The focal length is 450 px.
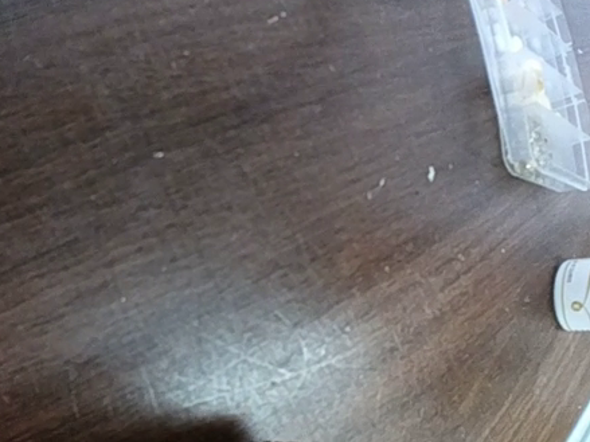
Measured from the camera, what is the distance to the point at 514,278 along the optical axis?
0.165 m

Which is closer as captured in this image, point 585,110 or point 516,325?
point 516,325

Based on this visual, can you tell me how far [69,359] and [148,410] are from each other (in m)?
0.020

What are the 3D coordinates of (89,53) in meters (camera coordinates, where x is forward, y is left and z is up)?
(0.090, 0.046, 0.038)

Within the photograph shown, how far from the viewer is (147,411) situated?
0.086m

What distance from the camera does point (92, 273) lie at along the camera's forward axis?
0.278 ft

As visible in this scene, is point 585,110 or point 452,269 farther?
point 585,110

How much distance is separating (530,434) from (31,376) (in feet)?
0.617

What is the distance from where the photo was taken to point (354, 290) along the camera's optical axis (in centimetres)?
12.0

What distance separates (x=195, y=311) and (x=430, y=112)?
0.344ft

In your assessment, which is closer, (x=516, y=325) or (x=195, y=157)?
(x=195, y=157)

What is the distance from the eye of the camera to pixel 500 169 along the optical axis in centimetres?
17.0

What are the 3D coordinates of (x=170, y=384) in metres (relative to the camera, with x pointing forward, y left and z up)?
(0.090, 0.027, -0.035)

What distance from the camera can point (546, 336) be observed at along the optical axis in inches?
6.93

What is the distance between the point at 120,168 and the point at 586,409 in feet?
0.827

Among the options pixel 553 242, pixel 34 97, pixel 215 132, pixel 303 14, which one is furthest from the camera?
pixel 553 242

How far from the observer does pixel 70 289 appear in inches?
3.22

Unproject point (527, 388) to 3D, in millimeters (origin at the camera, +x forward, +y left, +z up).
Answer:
(164, -98, -69)

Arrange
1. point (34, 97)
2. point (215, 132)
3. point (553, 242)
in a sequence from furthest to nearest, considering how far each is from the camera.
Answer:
point (553, 242) → point (215, 132) → point (34, 97)

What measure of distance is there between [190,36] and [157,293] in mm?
63

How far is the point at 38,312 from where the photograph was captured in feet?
0.255

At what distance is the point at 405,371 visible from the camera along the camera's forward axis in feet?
0.415
